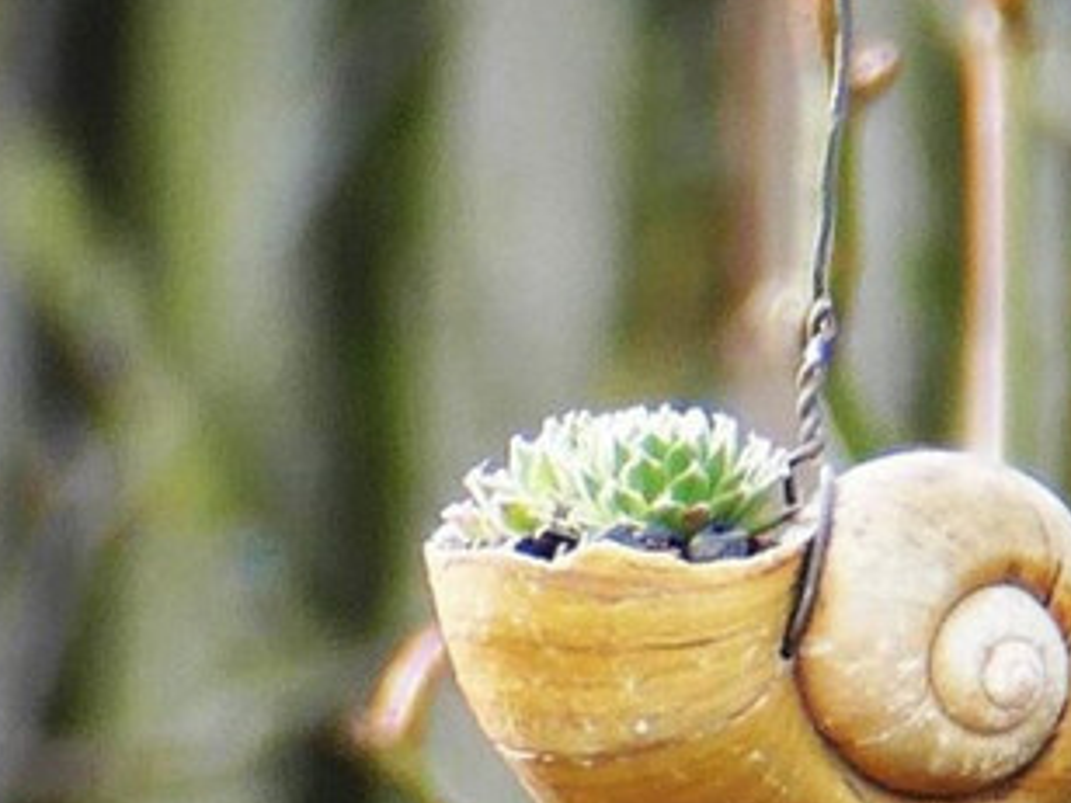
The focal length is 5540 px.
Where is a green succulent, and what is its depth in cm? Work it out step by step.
Position in the image: (624, 481)
Opposite edges: (443, 516), (787, 467)
Span in the image = √((787 − 443)² + (516 − 467)²) = 347 px
Physical span ≈ 2.1 cm
Depth = focal length × physical span ÷ span in the image = 5540 × 2.1 ÷ 347 = 33.5 cm
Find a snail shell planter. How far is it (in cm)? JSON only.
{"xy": [752, 714], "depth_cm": 32.4}
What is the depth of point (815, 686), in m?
0.325
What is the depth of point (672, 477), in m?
0.327
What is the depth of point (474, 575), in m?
0.325
